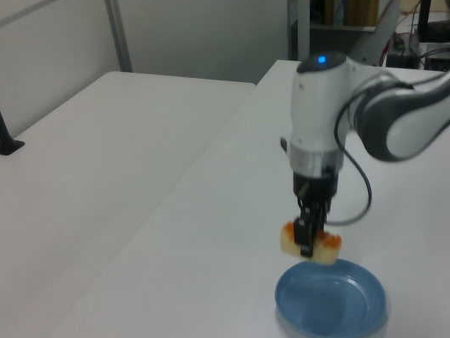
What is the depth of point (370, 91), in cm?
73.8
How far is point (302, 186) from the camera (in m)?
0.84
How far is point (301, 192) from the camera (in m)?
0.85
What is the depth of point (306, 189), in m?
0.84
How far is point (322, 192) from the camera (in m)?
0.84
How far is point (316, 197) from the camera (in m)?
0.84
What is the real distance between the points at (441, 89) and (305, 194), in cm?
26.3
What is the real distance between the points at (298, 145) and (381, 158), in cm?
13.2
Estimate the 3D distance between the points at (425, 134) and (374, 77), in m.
0.12
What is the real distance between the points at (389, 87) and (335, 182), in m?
0.18
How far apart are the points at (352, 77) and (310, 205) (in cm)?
21.7
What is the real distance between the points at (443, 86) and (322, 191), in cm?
24.2
